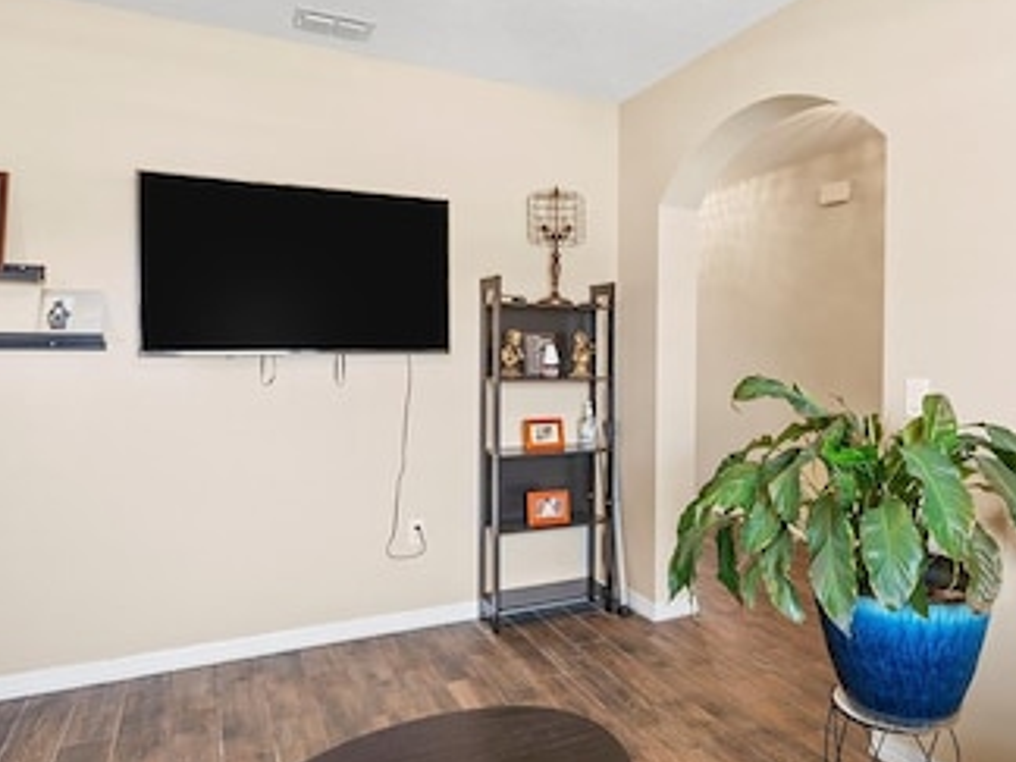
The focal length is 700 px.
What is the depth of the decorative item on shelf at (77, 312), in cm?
262.1
